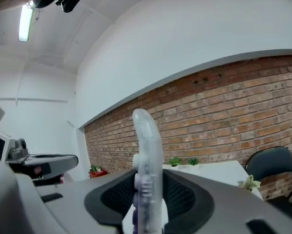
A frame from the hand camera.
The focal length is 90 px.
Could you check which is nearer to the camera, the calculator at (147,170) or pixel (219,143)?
The calculator at (147,170)

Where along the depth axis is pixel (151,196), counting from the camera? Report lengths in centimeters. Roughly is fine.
8 centimeters

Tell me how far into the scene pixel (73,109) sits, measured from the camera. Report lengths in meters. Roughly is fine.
1.84 meters

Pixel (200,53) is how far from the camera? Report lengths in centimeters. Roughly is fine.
46 centimeters

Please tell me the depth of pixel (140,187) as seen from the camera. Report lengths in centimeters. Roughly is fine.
8 centimeters

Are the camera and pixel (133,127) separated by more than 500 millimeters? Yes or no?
Yes

